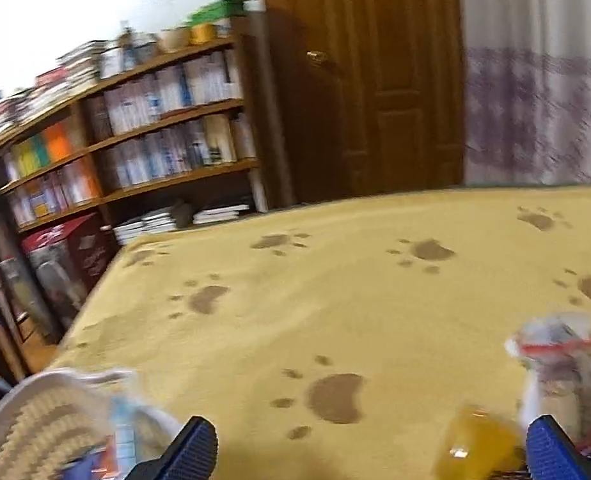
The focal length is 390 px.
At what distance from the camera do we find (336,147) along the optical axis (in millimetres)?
1725

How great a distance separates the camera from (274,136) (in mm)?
1707

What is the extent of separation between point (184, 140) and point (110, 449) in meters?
1.623

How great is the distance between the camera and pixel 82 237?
5.355ft

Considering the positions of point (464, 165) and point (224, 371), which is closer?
point (224, 371)

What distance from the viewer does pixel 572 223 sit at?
0.377 metres

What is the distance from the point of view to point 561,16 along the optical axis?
0.752 meters

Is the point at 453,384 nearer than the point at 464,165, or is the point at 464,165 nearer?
the point at 453,384

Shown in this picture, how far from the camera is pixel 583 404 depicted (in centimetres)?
14.8

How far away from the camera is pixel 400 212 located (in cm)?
46.0

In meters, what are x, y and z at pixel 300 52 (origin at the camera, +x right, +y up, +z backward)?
(-0.009, 0.810, -1.561)

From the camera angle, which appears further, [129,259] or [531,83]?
[531,83]

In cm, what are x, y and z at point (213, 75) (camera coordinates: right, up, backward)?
(-35.0, 67.4, -149.4)

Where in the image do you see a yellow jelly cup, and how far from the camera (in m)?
(472, 449), 0.157 m

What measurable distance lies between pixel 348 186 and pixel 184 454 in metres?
1.753

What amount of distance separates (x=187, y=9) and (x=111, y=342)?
66.71 inches

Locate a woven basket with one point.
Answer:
[21, 436]

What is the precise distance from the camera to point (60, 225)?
1734 millimetres

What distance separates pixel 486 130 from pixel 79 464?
4.838 ft
